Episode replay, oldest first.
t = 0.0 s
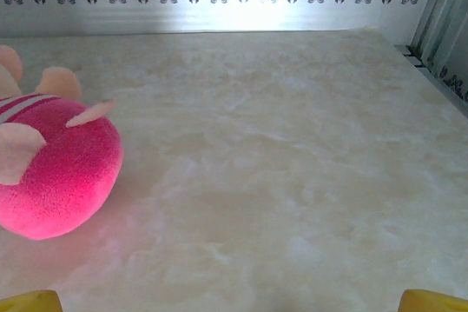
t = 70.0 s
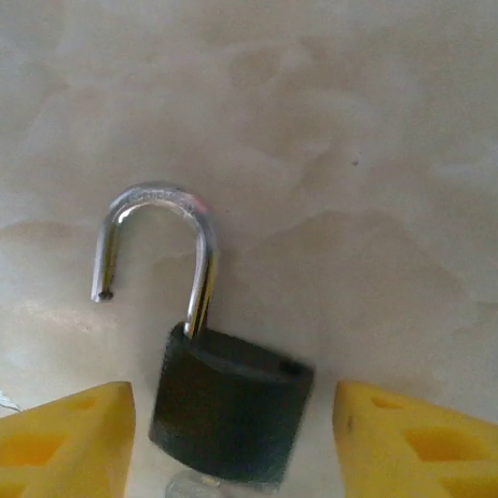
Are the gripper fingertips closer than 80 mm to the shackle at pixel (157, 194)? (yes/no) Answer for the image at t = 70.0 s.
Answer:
Yes
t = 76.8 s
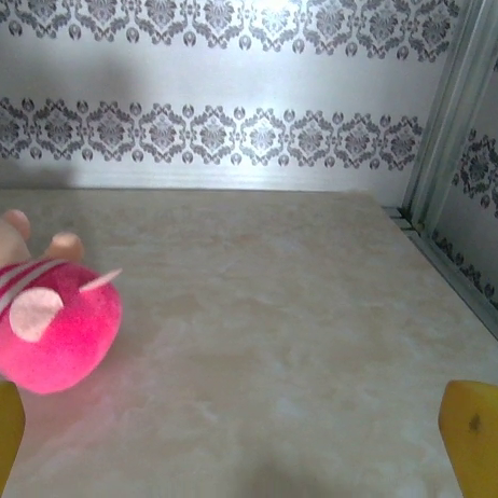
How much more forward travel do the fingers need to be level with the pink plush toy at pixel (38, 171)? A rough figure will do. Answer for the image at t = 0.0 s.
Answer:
Around 83 mm
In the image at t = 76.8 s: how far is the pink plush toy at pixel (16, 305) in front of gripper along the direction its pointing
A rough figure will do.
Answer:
Around 121 mm
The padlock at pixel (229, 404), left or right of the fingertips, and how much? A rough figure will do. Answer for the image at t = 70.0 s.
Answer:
1 mm left
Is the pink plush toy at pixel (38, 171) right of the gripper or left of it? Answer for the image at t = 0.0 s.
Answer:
Left
